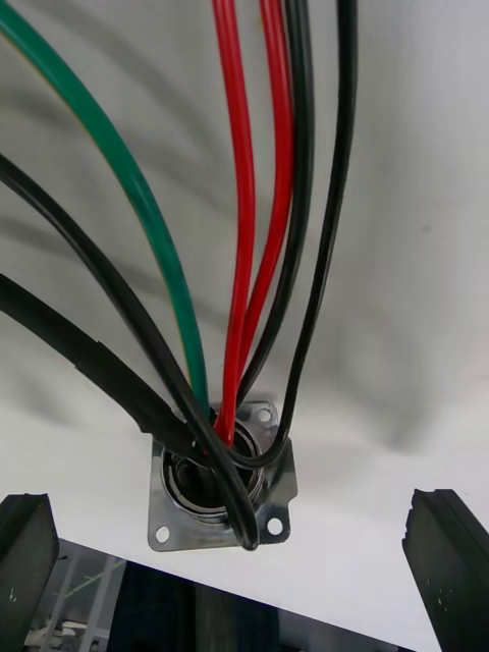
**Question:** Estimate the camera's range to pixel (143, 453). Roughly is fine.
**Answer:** 12 cm.

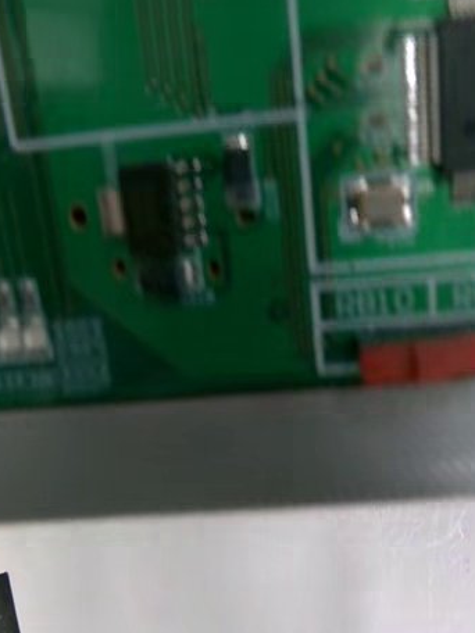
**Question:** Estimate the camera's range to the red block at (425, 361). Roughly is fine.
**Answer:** 4 cm.

